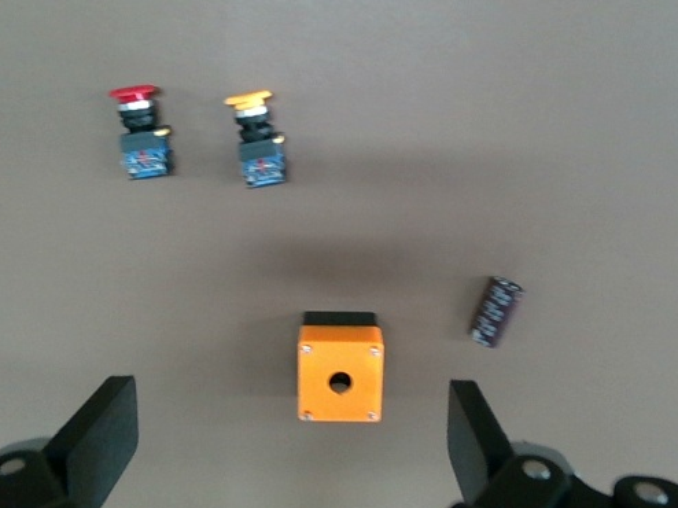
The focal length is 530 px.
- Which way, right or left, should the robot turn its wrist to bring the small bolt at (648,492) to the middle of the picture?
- right
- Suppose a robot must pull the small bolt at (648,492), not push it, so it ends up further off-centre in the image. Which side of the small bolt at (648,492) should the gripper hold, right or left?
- right
